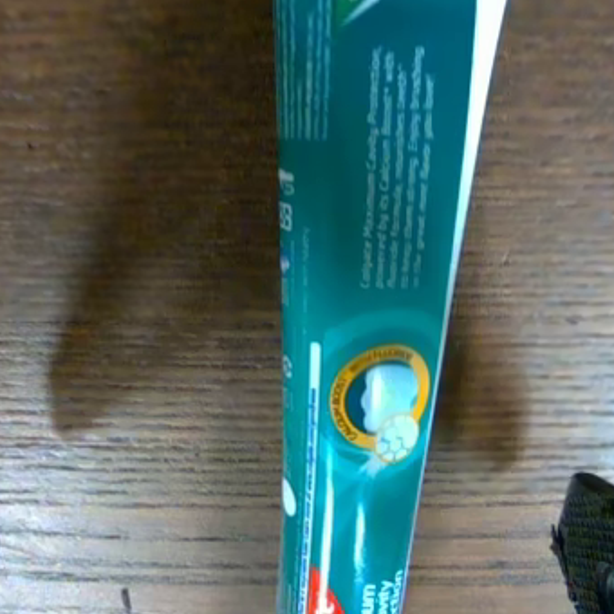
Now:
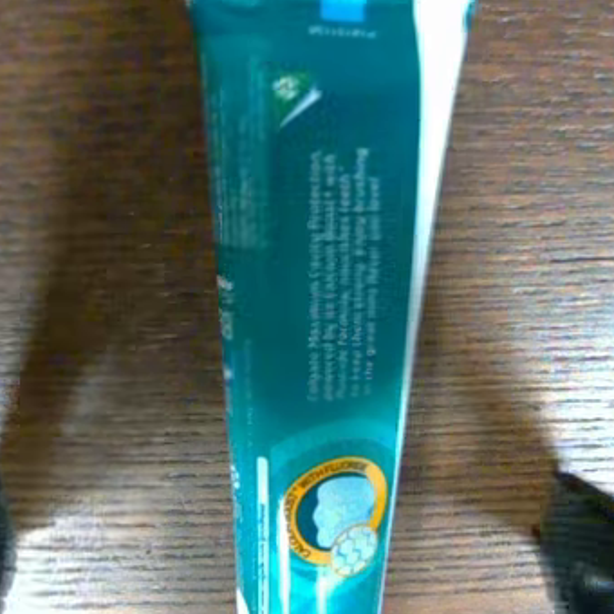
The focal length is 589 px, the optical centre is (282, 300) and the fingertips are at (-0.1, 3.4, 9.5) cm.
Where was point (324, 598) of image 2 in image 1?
[367, 482]
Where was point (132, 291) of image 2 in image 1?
[193, 198]
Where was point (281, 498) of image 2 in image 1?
[331, 382]
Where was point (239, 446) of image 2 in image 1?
[293, 335]
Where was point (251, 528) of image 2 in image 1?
[302, 414]
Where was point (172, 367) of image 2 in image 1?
[227, 272]
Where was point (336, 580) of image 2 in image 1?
[379, 465]
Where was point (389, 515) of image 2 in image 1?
[429, 413]
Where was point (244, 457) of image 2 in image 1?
[298, 345]
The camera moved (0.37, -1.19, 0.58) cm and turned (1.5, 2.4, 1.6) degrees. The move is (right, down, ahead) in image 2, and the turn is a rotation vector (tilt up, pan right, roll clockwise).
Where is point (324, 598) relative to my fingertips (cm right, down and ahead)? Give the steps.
In image 1: (367, 482)
Lens distortion: small
With the camera's turn undone = (367, 482) rotated by (-1.5, -2.4, -1.6) degrees = (348, 496)
Disparity in y = 496 - 598 = -102 px
Pixels from centre = 496 - 300 = 196 px
Depth = (focal length · move down - pixels from centre · move ahead) / disparity = (589 · (-1.19) - 196 · 0.58) / (-102) = (-700.91 - 113.68) / (-102) = -814.59 / (-102) = 8.0 cm
Right of the camera = (x - centre x) · depth / focal length = (324 - 282) · 8.0 / 589 = 0.6 cm
Down from the camera = (y - centre y) · depth / focal length = (598 - 300) · 8.0 / 589 = 4.0 cm
Offset = (right, down, depth) - fingertips = (0.6, 4.0, 8.0) - (-0.1, 3.4, 9.5) = (0.7, 0.6, -1.5) cm
Would closing now pinch that exact spot? yes
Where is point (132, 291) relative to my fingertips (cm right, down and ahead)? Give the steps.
In image 1: (193, 198)
Lens distortion: small
With the camera's turn undone = (193, 198) rotated by (-1.5, -2.4, -1.6) degrees = (165, 216)
Disparity in y = 216 - 291 = -75 px
Pixels from centre = 216 - 300 = -84 px
Depth = (focal length · move down - pixels from centre · move ahead) / disparity = (589 · (-1.19) - (-84) · 0.58) / (-75) = (-700.91 - (-48.72)) / (-75) = -652.19 / (-75) = 8.7 cm
Right of the camera = (x - centre x) · depth / focal length = (132 - 282) · 8.7 / 589 = -2.2 cm
Down from the camera = (y - centre y) · depth / focal length = (291 - 300) · 8.7 / 589 = -0.1 cm
Offset = (right, down, depth) - fingertips = (-2.2, -0.1, 8.7) - (-0.1, 3.4, 9.5) = (-2.1, -3.5, -0.8) cm
Would closing now pinch that exact spot? no
